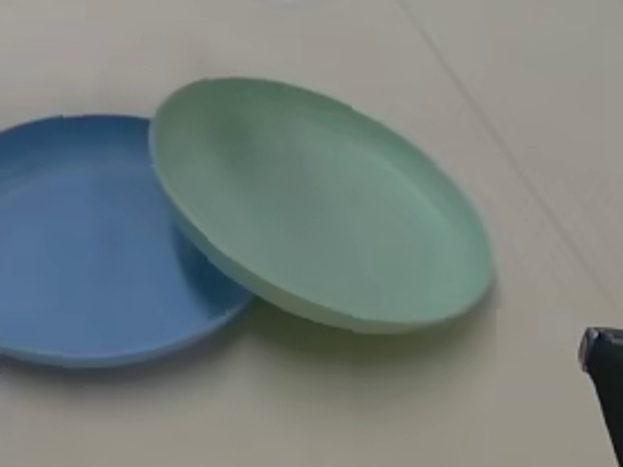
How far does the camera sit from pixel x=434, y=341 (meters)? Close to 0.432 meters.
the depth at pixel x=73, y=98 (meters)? Pixel x=73, y=98 sits about 0.542 meters away.
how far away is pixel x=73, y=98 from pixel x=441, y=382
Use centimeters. roughly 28.5 centimeters
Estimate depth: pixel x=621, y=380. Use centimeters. Roughly 10.1 centimeters.
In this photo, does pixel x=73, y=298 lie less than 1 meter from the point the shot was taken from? Yes.
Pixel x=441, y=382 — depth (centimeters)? 41.3 centimeters or so.
